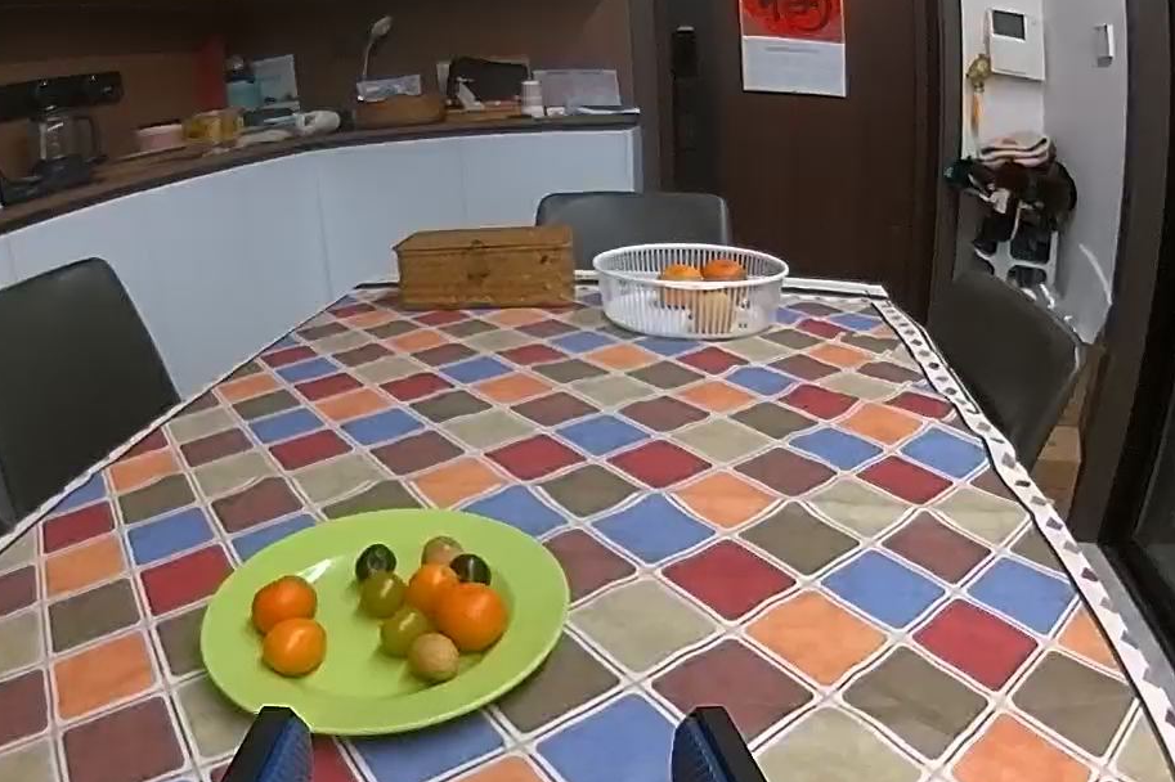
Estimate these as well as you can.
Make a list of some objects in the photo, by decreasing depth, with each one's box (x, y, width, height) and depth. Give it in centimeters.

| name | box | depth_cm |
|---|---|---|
| white intercom panel | [983, 9, 62, 72] | 164.7 |
| gray chair | [535, 192, 197, 77] | 139.2 |
| brown wicker box | [396, 226, 179, 83] | 109.0 |
| white plastic basket | [593, 243, 196, 97] | 95.5 |
| gray chair | [929, 266, 155, 200] | 66.5 |
| green fruit | [359, 571, 46, 48] | 47.2 |
| orange fruit | [251, 575, 66, 59] | 45.3 |
| green fruit | [380, 607, 52, 52] | 43.4 |
| orange fruit | [435, 583, 72, 70] | 43.3 |
| orange fruit | [261, 616, 66, 62] | 42.5 |
| green plate | [201, 509, 368, 228] | 42.3 |
| green fruit | [408, 632, 51, 51] | 41.5 |

